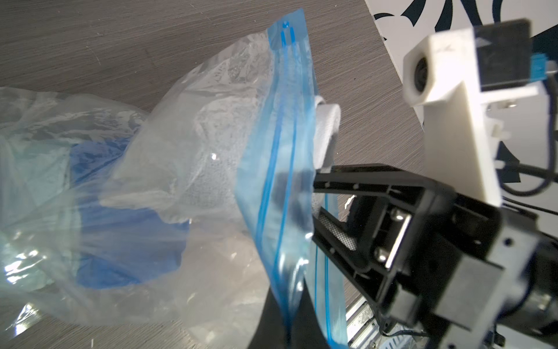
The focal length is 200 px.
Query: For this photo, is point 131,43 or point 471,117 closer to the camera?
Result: point 471,117
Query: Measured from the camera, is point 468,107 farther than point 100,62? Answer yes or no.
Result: no
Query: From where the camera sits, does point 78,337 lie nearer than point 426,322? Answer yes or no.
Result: no
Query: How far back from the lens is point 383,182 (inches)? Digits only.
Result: 3.9
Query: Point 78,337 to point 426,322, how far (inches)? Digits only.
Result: 14.6
